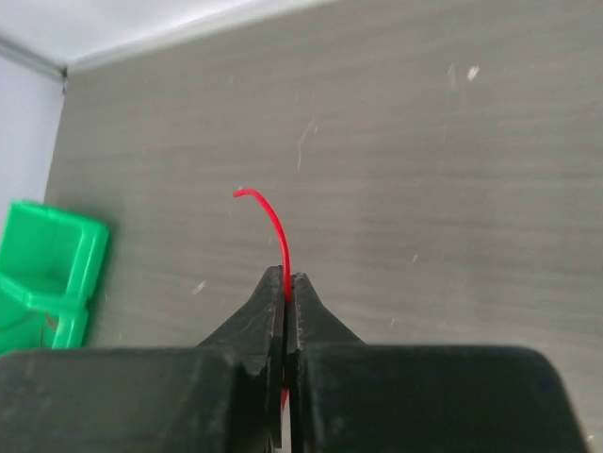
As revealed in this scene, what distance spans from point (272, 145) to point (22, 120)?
1.952 ft

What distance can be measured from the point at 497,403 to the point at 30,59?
0.94 meters

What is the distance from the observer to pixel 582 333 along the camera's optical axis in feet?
0.90

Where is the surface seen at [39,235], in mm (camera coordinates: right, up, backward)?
(-420, -14, -641)

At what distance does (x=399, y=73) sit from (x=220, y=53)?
254 millimetres

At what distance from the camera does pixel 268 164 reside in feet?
1.47

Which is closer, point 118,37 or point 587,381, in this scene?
point 587,381

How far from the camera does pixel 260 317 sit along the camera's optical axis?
0.323 feet

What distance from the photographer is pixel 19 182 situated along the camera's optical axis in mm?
761

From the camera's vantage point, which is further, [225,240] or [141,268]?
[141,268]

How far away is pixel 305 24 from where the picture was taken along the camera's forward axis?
453 millimetres

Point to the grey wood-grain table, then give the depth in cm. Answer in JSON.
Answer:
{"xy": [485, 142], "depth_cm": 32.9}

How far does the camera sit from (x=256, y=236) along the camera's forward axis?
441 millimetres

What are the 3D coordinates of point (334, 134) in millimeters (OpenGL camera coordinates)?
(32, 92, -409)

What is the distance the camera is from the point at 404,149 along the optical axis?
0.37 meters

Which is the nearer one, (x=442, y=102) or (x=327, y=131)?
(x=442, y=102)

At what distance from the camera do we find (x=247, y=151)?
470mm

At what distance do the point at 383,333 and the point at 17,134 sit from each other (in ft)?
2.54
